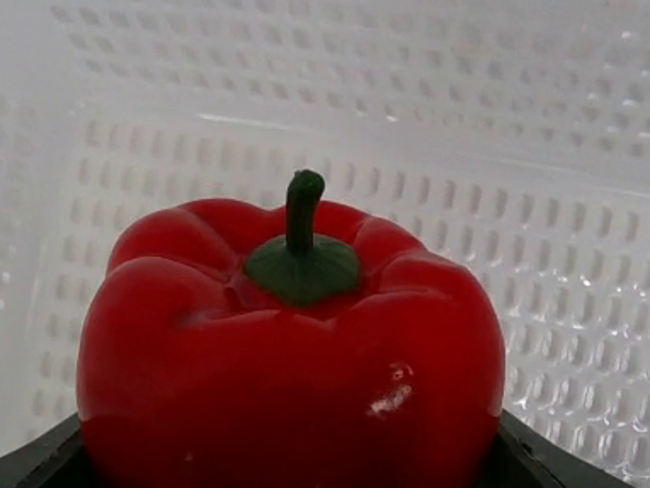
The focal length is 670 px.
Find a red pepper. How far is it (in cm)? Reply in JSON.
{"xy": [291, 385], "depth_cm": 9.7}
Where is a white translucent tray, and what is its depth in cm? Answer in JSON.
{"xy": [598, 96], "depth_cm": 20.5}
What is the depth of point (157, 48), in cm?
23.4
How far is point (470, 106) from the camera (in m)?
0.226
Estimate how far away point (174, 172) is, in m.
0.261
